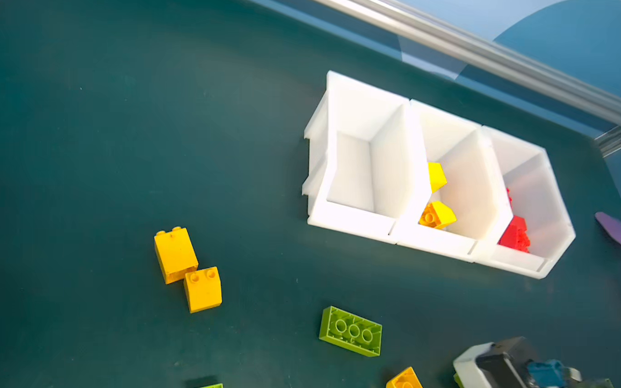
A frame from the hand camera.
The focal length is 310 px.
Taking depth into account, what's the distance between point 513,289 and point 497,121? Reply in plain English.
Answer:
Somewhere around 13.1 in.
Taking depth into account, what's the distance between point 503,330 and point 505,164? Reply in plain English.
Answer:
Somewhere around 9.4 in.
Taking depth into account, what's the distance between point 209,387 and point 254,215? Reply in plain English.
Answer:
Somewhere around 7.0 in.
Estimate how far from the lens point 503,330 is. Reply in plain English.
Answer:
Looks like 17.3 in.
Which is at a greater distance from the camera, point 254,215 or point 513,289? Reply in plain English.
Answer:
Point 513,289, I'd say.
